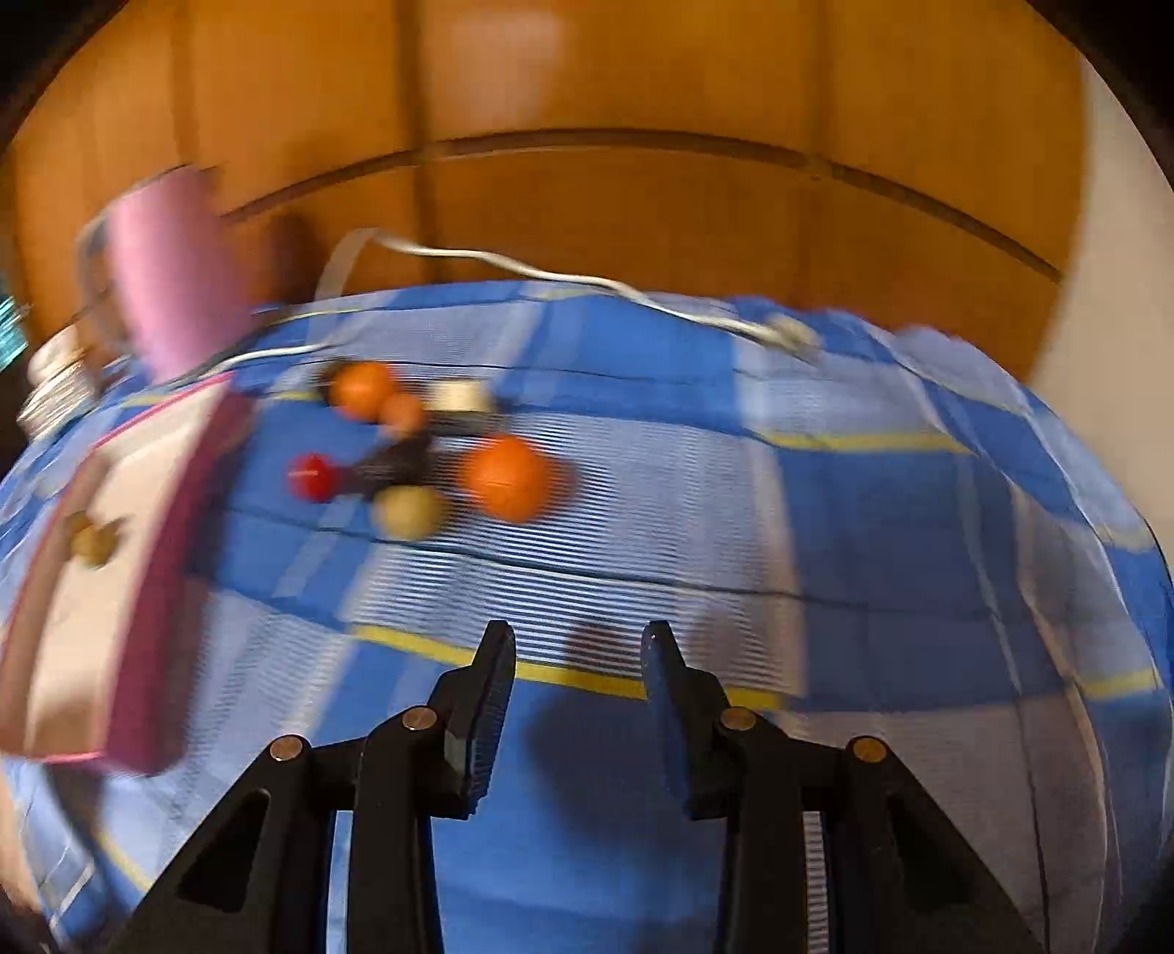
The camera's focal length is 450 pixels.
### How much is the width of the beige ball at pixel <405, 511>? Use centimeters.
about 2.3 centimeters

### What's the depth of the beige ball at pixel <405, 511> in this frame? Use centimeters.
about 18.3 centimeters

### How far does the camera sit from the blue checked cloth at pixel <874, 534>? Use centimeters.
about 19.3 centimeters

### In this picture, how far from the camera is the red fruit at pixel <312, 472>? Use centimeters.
about 20.1 centimeters

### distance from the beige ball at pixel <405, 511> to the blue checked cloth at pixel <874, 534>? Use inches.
about 8.8 inches

